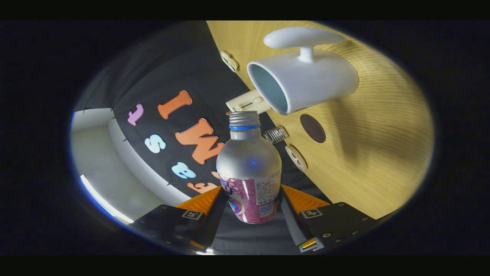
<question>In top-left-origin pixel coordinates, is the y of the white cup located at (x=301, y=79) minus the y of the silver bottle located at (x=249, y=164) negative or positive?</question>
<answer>negative</answer>
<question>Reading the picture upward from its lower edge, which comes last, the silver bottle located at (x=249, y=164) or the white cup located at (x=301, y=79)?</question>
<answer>the white cup</answer>
